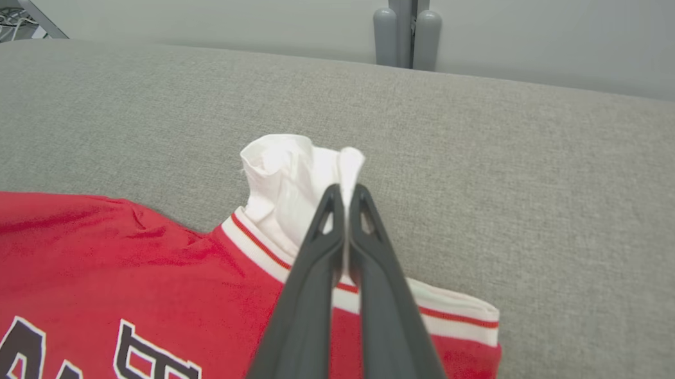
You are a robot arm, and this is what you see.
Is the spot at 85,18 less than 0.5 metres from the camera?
no
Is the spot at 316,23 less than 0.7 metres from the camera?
yes
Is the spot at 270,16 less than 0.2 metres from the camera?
no
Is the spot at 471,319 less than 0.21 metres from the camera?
yes
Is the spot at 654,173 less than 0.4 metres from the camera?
yes
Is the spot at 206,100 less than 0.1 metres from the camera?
no
